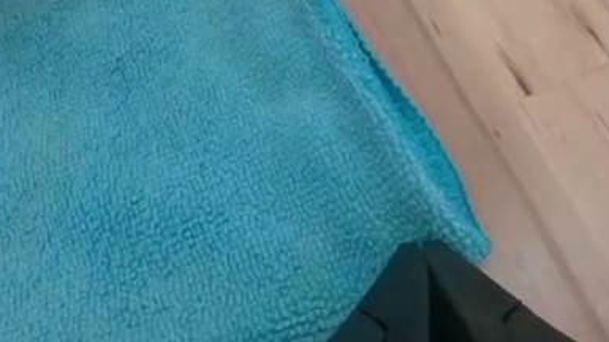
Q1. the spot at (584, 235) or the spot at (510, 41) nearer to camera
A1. spot at (584, 235)

